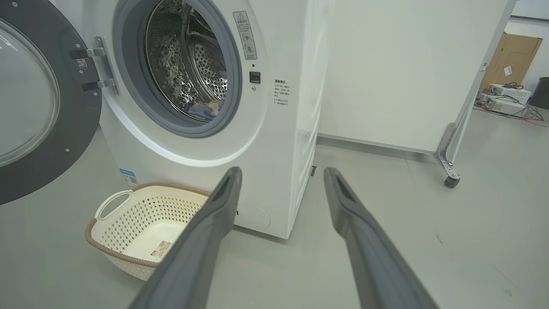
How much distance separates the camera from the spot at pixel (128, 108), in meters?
0.538

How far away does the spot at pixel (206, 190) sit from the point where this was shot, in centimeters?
57.4

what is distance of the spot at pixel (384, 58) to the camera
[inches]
32.6

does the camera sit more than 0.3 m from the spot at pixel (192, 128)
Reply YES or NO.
YES

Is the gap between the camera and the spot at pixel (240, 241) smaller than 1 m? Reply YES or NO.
YES

